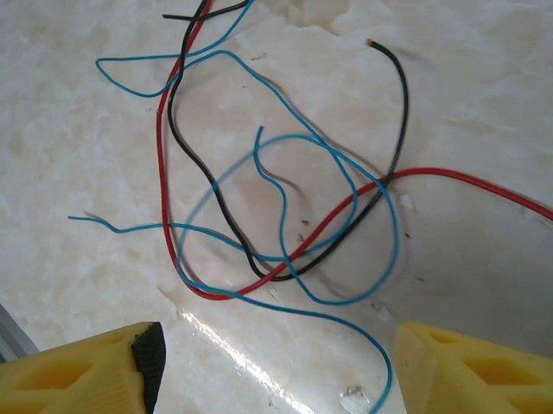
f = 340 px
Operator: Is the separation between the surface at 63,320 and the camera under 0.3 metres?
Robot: Yes
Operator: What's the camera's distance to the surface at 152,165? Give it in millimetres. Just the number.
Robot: 222
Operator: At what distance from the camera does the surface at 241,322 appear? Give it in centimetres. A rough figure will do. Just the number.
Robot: 18
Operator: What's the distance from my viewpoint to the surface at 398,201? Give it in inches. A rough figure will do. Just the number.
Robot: 7
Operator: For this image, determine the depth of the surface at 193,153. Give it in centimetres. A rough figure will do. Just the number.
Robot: 21
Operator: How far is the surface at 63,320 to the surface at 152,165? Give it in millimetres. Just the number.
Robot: 118
